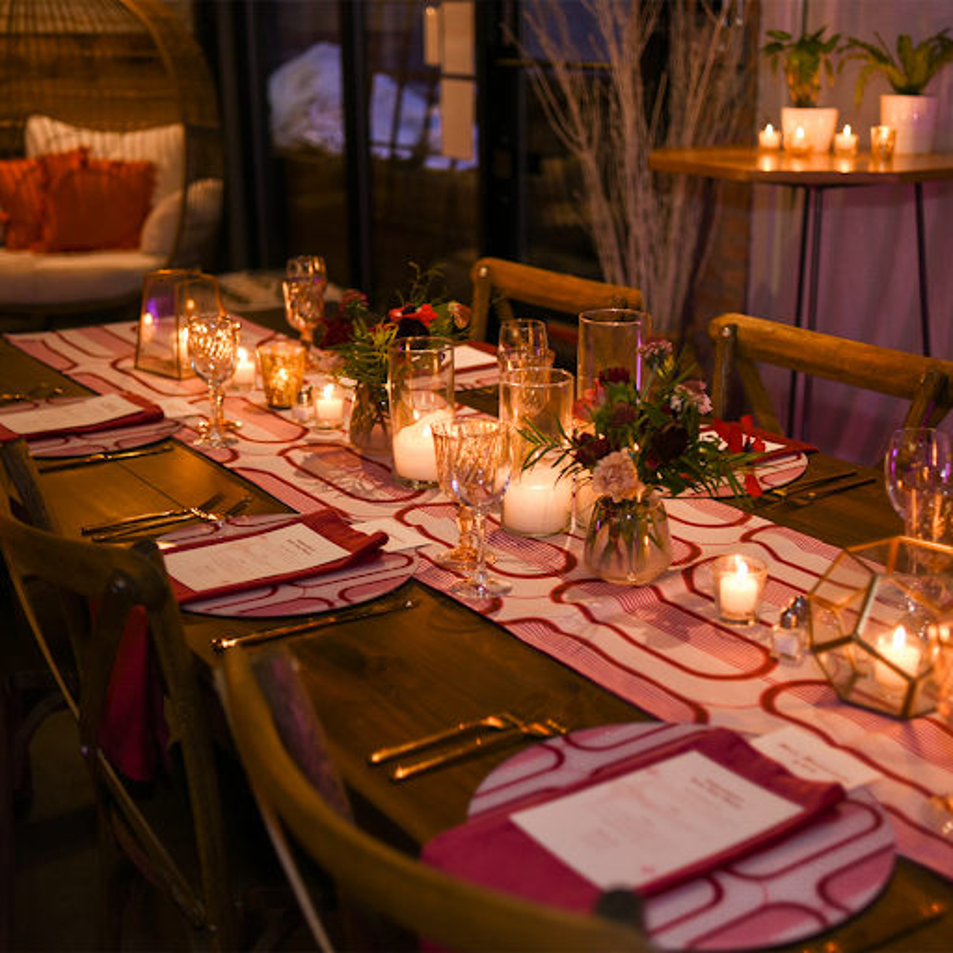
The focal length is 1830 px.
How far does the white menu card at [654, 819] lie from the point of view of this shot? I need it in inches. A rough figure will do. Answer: About 57 in.
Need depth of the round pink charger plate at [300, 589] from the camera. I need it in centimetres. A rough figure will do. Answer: About 186 cm.
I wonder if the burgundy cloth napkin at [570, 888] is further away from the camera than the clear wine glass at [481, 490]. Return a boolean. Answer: False
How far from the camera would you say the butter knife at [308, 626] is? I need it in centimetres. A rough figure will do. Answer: About 178 cm.
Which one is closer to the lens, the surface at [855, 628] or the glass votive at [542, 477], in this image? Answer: The surface at [855, 628].
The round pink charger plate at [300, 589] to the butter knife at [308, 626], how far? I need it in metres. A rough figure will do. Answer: About 0.09 m.
